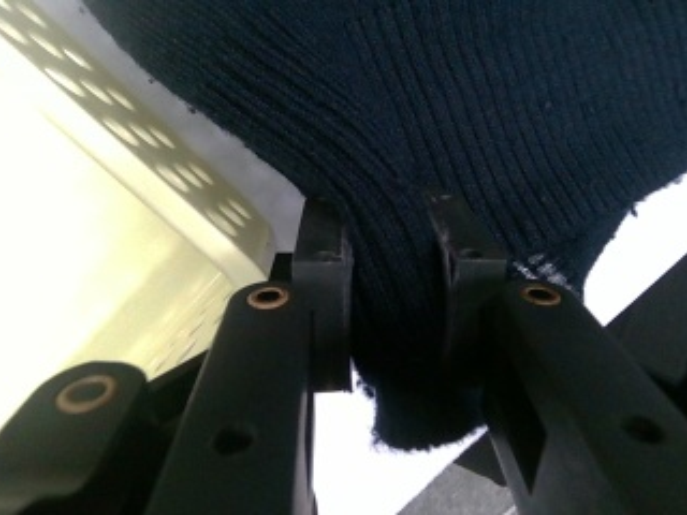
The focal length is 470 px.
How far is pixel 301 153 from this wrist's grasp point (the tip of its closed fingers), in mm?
28

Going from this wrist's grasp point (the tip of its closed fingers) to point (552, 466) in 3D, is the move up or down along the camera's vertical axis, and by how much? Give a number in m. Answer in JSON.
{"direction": "down", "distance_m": 0.032}

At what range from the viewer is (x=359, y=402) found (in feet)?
0.622

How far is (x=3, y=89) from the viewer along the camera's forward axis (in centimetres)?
14.7

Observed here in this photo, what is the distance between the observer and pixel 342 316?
86mm

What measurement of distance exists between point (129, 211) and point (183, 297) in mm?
35

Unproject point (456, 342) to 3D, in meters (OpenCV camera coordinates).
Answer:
(0.022, 0.016, 0.088)

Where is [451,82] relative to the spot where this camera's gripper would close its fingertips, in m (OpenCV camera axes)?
(0.025, -0.048, 0.031)

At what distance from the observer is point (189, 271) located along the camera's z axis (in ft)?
0.543

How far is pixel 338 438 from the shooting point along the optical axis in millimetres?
192

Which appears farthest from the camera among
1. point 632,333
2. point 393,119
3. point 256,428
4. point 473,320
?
point 632,333

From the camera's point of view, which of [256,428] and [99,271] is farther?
[99,271]

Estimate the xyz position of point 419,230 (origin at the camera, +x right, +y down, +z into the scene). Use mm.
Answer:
(17, -6, 101)

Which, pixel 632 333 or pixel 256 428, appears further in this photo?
pixel 632 333

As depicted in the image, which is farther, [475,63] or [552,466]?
[475,63]

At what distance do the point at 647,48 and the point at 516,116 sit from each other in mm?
54

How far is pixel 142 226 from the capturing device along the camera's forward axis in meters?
0.161

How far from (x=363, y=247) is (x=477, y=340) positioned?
0.030m

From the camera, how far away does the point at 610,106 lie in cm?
15.0

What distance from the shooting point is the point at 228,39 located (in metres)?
0.120

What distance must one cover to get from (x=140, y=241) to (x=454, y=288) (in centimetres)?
11.9

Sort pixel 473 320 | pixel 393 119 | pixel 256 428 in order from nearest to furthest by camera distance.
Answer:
pixel 256 428 → pixel 473 320 → pixel 393 119

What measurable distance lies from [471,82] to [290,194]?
71mm

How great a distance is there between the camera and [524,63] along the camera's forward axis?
0.143 m

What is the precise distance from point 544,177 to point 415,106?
0.045 m

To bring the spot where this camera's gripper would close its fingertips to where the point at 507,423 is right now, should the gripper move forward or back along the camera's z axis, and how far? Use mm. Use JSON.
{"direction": "back", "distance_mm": 31}

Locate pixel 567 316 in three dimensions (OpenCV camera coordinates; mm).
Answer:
(36, 9, 73)
